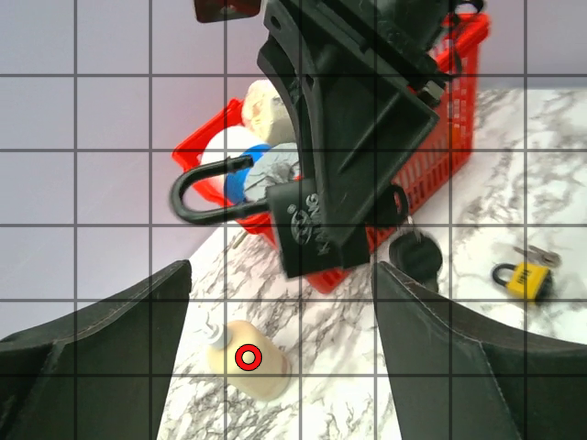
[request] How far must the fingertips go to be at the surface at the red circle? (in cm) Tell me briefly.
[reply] 33.7 cm, roughly.
